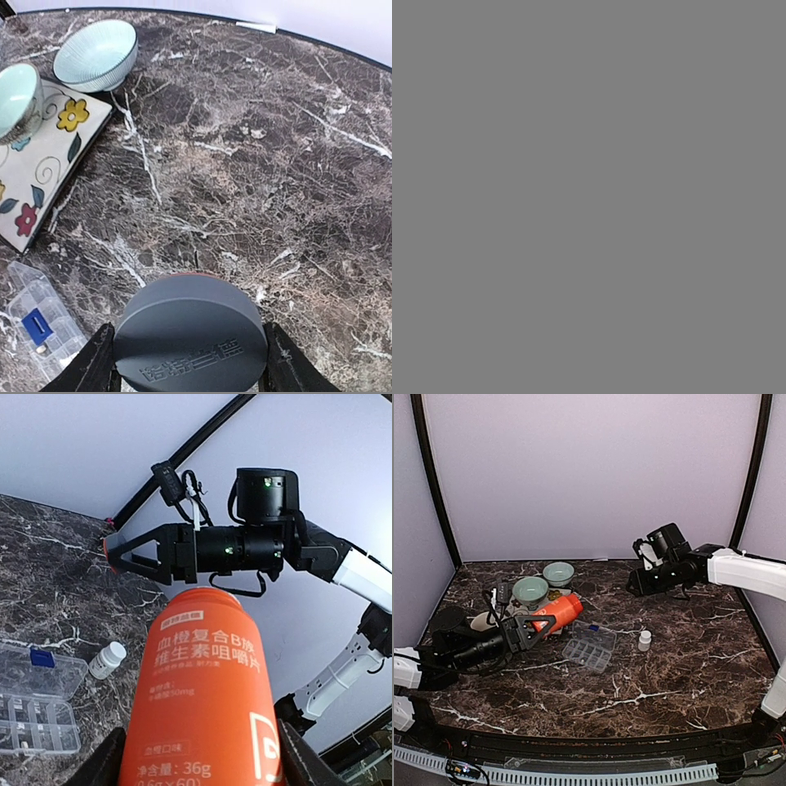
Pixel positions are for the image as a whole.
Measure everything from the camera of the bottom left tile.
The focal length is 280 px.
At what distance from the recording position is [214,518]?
32.25 inches

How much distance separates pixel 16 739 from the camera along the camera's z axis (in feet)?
0.734

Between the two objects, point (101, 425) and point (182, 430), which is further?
point (182, 430)

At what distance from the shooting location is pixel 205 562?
32.1cm

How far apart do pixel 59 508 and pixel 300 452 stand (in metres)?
0.707

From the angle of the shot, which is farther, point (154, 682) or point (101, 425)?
point (101, 425)

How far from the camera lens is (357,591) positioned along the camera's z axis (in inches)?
14.33

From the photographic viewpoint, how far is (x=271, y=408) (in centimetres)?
73.8

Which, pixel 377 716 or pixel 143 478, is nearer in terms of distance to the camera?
pixel 377 716

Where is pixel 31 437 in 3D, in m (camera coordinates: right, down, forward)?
(-0.346, -0.323, 0.459)

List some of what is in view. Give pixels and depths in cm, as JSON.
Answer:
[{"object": "tilted orange vitamin bottle", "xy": [203, 688], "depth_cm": 7.7}]

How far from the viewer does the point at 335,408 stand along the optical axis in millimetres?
662

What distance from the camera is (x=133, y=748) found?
0.226 ft

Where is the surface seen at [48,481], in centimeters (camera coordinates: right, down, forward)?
(-36.3, -26.9, 59.0)

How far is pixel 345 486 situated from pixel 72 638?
29.98 inches

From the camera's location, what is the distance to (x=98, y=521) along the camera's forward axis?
78.8cm

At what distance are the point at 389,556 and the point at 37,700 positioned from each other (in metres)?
0.833

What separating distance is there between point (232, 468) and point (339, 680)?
654 millimetres
